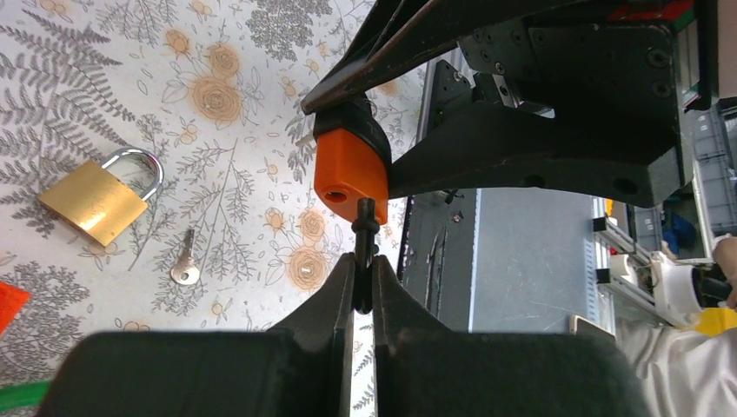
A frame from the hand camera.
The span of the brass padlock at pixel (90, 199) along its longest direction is 7.1 centimeters.
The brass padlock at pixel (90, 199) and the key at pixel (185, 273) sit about 8.1 centimeters from each other.
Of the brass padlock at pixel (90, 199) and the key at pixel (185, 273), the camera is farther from the key.
